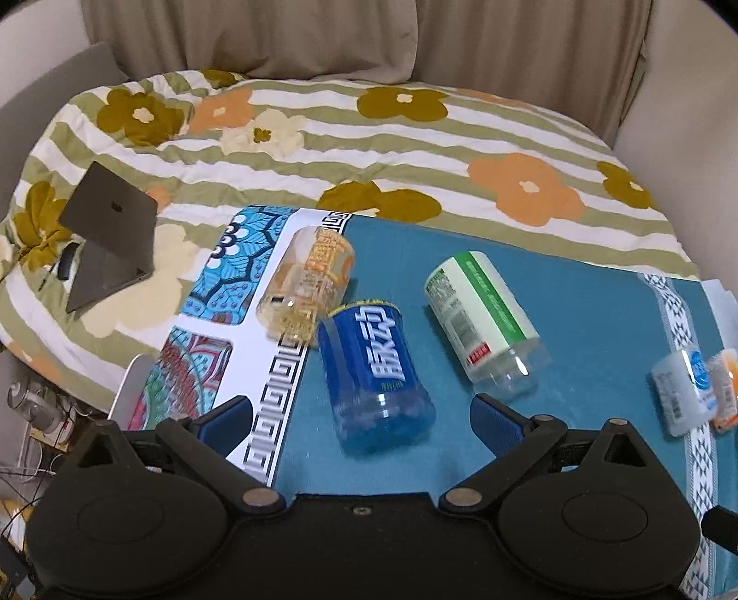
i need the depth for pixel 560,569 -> approximately 3.7cm
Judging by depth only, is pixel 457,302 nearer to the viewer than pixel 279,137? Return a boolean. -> true
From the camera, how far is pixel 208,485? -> approximately 6.4cm
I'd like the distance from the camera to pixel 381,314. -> approximately 22.4cm
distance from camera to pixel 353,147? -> approximately 76.3cm
